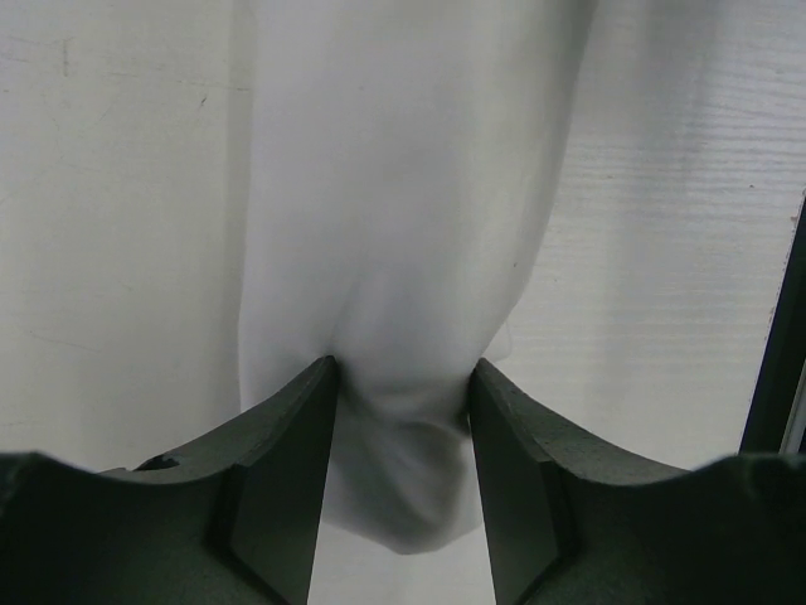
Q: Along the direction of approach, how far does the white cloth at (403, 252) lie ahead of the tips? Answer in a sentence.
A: Depth-wise, along the approach, the white cloth at (403, 252) lies in front of the fingers by 4.1 cm.
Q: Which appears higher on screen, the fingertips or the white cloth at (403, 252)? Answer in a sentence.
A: In the image, the white cloth at (403, 252) appears higher than the fingertips.
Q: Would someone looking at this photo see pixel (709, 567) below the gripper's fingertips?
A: Yes.
